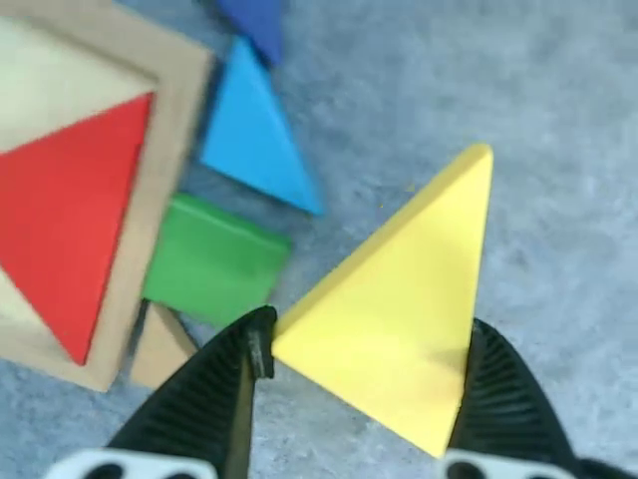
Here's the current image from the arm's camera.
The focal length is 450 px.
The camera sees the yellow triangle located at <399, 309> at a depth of 10.2 cm.
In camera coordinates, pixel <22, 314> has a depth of 14.8 cm.
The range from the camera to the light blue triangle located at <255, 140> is 11.5 cm.
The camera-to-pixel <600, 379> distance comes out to 15.4 cm.
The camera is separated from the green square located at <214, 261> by 13.1 cm.
